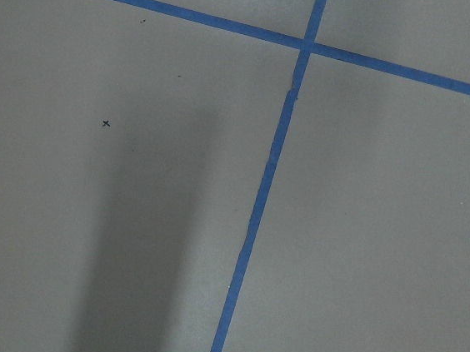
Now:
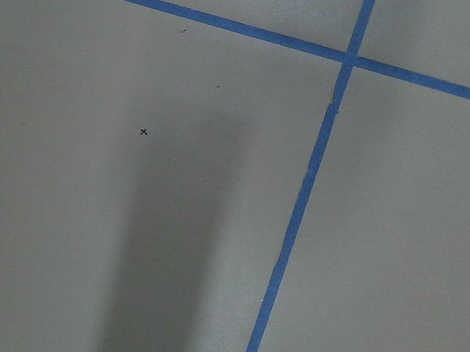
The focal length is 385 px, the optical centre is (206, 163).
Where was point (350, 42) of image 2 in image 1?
[307, 29]
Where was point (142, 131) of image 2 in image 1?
[105, 123]
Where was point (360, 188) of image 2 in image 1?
[321, 172]
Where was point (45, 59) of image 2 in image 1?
[4, 53]
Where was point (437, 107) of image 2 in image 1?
[393, 91]
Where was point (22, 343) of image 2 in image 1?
out of view
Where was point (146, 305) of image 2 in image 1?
[114, 297]
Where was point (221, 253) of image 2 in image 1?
[187, 241]
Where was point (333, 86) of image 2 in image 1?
[292, 73]
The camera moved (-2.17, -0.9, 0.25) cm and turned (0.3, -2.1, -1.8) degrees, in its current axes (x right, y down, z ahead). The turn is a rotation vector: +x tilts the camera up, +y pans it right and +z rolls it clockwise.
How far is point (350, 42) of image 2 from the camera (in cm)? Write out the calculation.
Same point in image 1: (307, 29)
Lens distortion: small
Corrected for the turn = (307, 29) rotated by (-0.3, 2.1, 1.8) degrees = (326, 33)
Disparity in x = 326 - 350 = -24 px
Pixels from centre = 326 - 206 = 120 px
Depth = (focal length · move right - pixels from centre · move ahead) / disparity = (385 · (-2.17) - 120 · 0.25) / (-24) = (-835.45 - 30) / (-24) = -865.45 / (-24) = 36.1 cm
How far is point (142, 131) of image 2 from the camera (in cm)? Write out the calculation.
Same point in image 1: (105, 123)
Lens distortion: small
Corrected for the turn = (105, 123) rotated by (-0.3, 2.1, 1.8) degrees = (121, 122)
Disparity in x = 121 - 142 = -21 px
Pixels from centre = 121 - 206 = -85 px
Depth = (focal length · move right - pixels from centre · move ahead) / disparity = (385 · (-2.17) - (-85) · 0.25) / (-21) = (-835.45 - (-21.25)) / (-21) = -814.2 / (-21) = 38.8 cm
